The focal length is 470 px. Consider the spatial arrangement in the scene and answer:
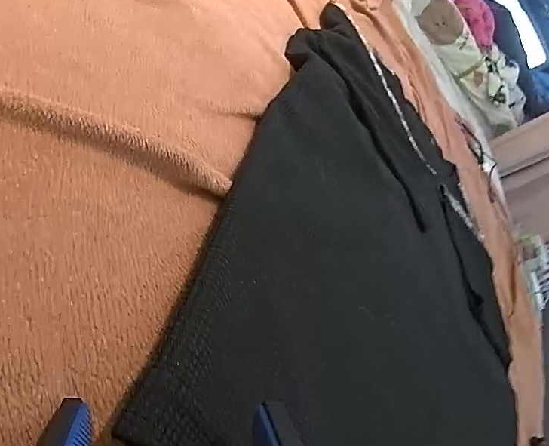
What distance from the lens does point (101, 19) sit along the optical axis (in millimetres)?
182

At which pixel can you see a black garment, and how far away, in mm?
(354, 250), 271 mm

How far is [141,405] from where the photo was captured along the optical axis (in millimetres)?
111

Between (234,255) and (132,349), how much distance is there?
0.197 feet

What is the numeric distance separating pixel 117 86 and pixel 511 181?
6.498 ft

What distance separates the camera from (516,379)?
726 millimetres

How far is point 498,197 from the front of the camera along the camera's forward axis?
1.243 m

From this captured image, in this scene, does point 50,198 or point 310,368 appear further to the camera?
point 310,368

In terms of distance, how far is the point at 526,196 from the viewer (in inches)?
73.09

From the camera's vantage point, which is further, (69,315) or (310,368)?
(310,368)

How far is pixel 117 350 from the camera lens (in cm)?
12.0

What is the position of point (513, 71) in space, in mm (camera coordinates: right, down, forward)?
(1051, -667, 1742)

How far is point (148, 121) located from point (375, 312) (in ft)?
0.547

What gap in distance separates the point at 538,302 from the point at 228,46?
6.491 ft

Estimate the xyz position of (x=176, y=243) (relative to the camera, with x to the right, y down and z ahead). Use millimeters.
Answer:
(-33, 7, 157)

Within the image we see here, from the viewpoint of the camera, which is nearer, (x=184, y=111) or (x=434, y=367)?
(x=184, y=111)

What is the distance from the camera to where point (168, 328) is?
5.35 inches

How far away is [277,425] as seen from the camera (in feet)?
0.320
